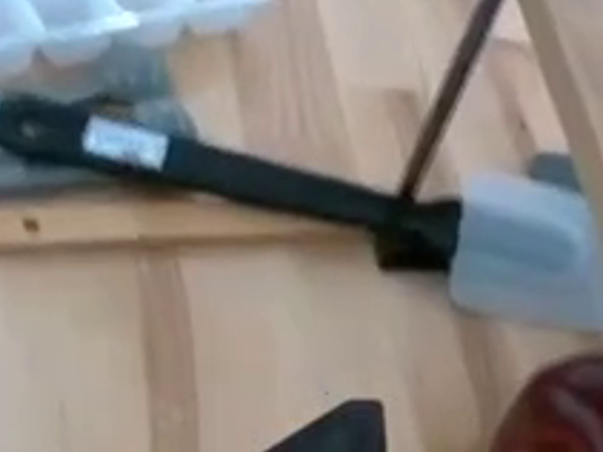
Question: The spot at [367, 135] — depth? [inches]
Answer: About 15.7 inches

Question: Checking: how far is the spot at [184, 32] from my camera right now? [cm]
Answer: About 40.2 centimetres

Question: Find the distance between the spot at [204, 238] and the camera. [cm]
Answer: About 34.5 centimetres

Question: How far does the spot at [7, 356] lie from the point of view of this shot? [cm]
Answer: About 31.0 centimetres

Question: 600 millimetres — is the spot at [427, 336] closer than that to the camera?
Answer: Yes

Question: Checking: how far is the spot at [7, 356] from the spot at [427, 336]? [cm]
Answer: About 13.8 centimetres

